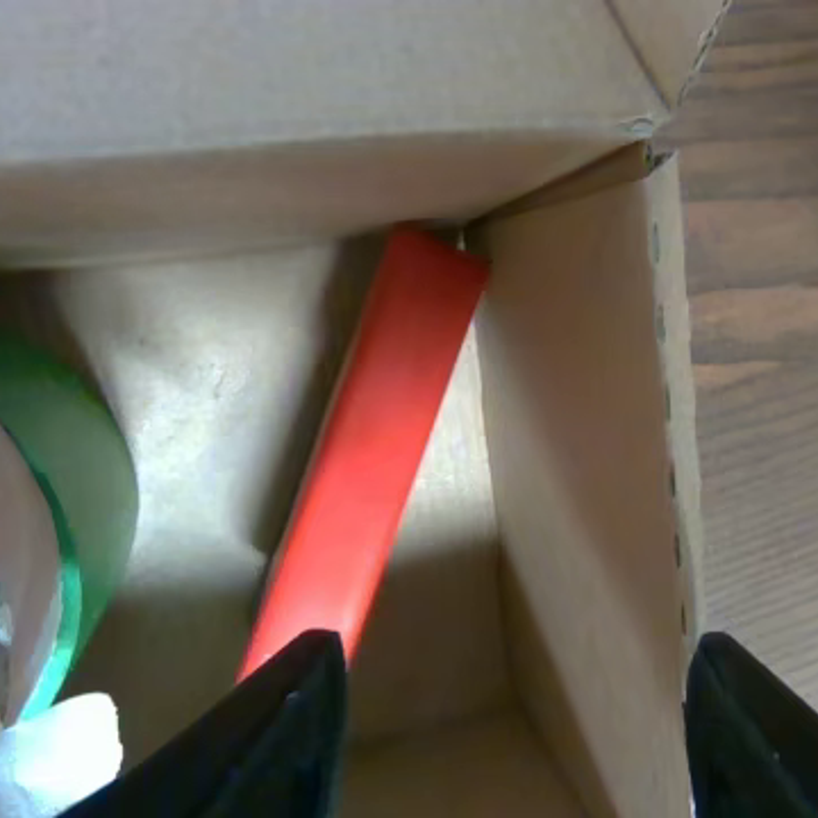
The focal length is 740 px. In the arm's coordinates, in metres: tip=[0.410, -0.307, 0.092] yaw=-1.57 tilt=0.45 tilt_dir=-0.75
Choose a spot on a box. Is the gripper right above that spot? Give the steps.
Box: at (160, 151)
Spot straight below the gripper: (388, 496)
Offset right in the image ≈ -0.038 m
Offset up in the image ≈ 0.062 m
Image right, in the arm's axes = (cos(yaw), sin(yaw)) = (cos(-1.57), sin(-1.57)) = (0.001, -1.000)
Image up, in the arm's axes = (-sin(yaw), cos(yaw)) = (1.000, 0.001)
Move = offset right × image right + offset up × image up = -0.038 × (0.001, -1.000) + 0.062 × (1.000, 0.001) = (0.062, 0.038) m
Target = tip + move = (0.410, -0.307) + (0.062, 0.038) = (0.472, -0.269) m
Length of the move = √(0.062² + 0.038²) = 0.073 m
Lined up (within 0.02 m)? 0.073 ≥ 0.02, so no
